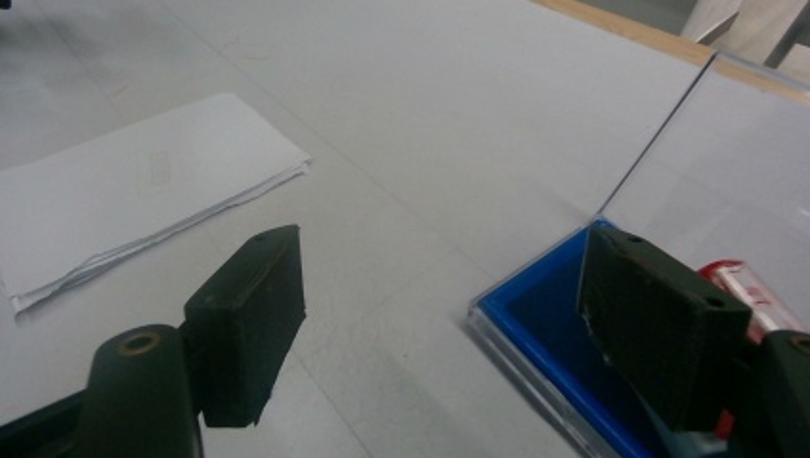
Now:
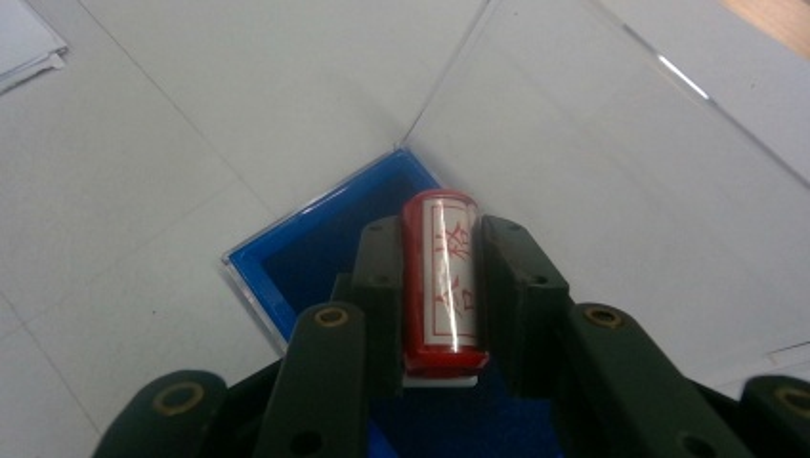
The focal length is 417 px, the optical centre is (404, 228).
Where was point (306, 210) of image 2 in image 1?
[534, 266]
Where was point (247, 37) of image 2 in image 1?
[439, 149]
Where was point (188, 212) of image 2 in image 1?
[419, 275]
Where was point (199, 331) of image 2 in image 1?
[447, 373]
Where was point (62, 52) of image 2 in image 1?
[309, 162]
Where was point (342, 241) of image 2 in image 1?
[569, 291]
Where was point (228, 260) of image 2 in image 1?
[475, 306]
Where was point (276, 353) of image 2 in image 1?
[520, 396]
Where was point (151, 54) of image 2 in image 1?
[370, 162]
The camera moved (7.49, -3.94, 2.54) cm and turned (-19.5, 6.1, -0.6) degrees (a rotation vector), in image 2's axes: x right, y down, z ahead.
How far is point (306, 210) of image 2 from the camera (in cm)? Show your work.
In image 1: (534, 266)
Lens distortion: small
Without the rotation = (534, 266) rotated by (19.5, -6.1, 0.6) degrees = (489, 124)
Parallax in x = 489 - 306 = 183 px
Pixels from centre = 489 - 404 = 85 px
Depth = (focal length * move right - pixels from centre * move ahead) / parallax = (417 * 7.49 - 85 * 2.54) / 183 = (3123.33 - 215.9) / 183 = 2907.43 / 183 = 15.9 cm
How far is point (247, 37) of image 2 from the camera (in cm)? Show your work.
In image 1: (439, 149)
Lens distortion: small
Without the rotation = (439, 149) rotated by (19.5, -6.1, 0.6) degrees = (398, -14)
Parallax in x = 398 - 247 = 151 px
Pixels from centre = 398 - 404 = -6 px
Depth = (focal length * move right - pixels from centre * move ahead) / parallax = (417 * 7.49 - (-6) * 2.54) / 151 = (3123.33 - (-15.24)) / 151 = 3138.57 / 151 = 20.8 cm
